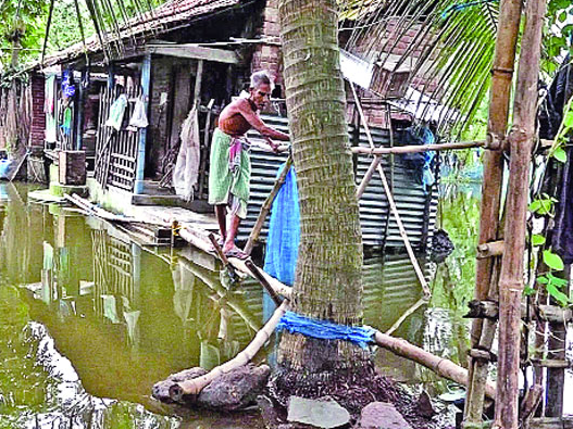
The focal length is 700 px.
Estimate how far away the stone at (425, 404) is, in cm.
401.6
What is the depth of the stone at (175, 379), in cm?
420.3
